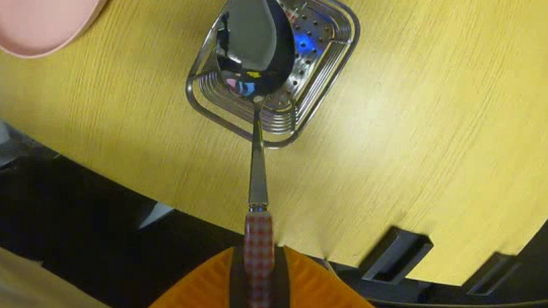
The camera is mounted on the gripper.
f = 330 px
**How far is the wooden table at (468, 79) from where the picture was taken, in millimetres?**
around 252mm

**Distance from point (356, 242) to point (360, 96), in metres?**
around 0.168m

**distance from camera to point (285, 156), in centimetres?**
around 29.1cm

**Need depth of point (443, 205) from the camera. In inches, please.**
around 11.9in

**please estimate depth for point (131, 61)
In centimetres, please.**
around 27.3cm

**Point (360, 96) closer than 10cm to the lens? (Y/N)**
N

